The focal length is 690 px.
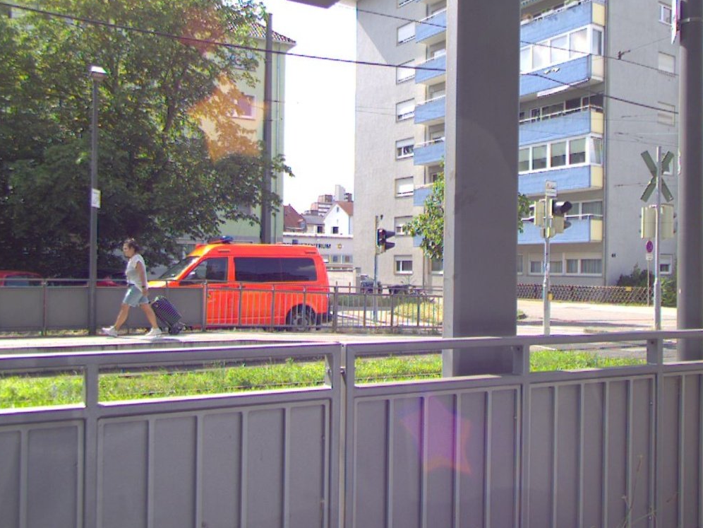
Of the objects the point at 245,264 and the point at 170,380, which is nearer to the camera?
the point at 170,380

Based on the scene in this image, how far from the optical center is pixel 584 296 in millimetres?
35696

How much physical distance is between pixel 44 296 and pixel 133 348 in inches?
110

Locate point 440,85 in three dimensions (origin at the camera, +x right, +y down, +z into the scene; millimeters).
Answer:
(320, -613, 2486)

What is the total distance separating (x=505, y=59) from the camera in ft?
8.67

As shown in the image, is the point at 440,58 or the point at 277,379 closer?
the point at 440,58

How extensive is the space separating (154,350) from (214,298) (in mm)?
4696

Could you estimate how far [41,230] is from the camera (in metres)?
23.5

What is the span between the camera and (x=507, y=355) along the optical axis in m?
11.5

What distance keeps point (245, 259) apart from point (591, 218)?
2484 cm

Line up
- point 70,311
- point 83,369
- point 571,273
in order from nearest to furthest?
point 83,369 < point 70,311 < point 571,273

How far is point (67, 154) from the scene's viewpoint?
758 inches

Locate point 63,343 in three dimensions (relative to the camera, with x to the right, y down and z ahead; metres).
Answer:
(-4.16, 1.11, 10.09)

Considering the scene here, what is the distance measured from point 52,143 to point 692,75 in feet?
62.8

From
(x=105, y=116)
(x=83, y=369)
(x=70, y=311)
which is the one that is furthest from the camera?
(x=105, y=116)

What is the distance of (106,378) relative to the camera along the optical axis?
8898 mm

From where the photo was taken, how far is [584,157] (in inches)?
1410

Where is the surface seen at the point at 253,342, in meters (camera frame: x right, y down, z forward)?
(-1.61, 1.23, 11.44)

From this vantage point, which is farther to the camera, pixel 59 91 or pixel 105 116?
pixel 59 91

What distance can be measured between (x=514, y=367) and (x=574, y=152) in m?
35.2

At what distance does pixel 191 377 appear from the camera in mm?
9217

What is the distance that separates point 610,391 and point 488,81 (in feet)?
21.8

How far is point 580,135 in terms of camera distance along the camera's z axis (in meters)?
36.0
